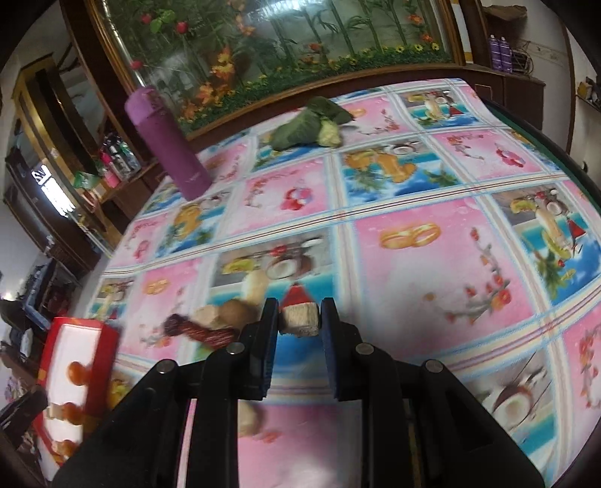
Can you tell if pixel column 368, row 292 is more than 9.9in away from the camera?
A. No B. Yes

A

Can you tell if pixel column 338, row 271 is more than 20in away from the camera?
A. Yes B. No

B

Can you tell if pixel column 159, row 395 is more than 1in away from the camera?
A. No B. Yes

B

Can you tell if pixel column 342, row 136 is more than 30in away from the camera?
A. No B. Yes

A

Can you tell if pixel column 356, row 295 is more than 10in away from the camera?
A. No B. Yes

A

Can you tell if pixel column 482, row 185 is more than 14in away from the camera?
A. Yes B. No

B

